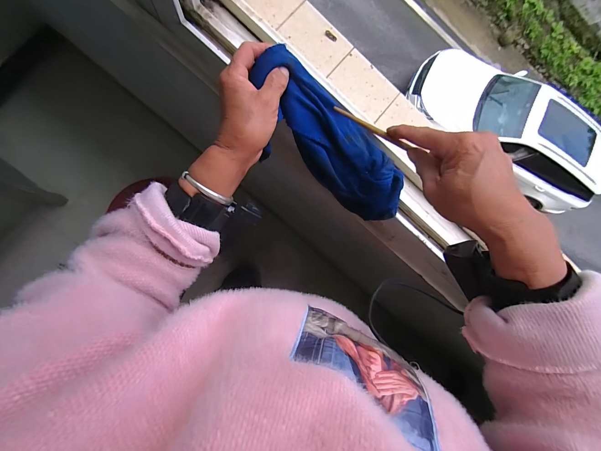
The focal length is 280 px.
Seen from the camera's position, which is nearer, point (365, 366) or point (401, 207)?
point (365, 366)

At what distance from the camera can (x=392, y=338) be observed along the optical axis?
1190 mm

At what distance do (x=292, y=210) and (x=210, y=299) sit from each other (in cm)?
104.0

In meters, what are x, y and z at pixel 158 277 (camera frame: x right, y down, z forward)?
(-0.141, 0.052, 0.279)

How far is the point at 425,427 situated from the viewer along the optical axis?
0.183 meters

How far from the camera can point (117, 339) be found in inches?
6.95

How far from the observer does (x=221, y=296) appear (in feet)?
0.832

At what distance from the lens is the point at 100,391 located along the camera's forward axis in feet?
0.439

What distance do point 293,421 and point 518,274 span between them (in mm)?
202

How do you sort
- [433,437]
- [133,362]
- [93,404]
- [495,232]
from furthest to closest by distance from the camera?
1. [495,232]
2. [433,437]
3. [133,362]
4. [93,404]

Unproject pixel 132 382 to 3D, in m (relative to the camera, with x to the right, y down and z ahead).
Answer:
(-0.087, 0.081, 0.145)

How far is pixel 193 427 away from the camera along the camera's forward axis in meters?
0.124

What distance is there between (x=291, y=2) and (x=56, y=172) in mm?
1544

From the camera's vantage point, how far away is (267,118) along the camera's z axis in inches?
10.99

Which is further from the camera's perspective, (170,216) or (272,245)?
(272,245)

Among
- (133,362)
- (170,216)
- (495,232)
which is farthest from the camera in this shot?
(170,216)

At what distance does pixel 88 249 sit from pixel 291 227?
1024 mm

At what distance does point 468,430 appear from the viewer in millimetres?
211

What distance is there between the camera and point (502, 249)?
0.224 m

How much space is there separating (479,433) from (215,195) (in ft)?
1.008

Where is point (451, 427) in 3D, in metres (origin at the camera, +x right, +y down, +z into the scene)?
(0.108, 0.144, 0.202)

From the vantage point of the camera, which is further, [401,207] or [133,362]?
[401,207]

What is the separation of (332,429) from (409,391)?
0.090 m
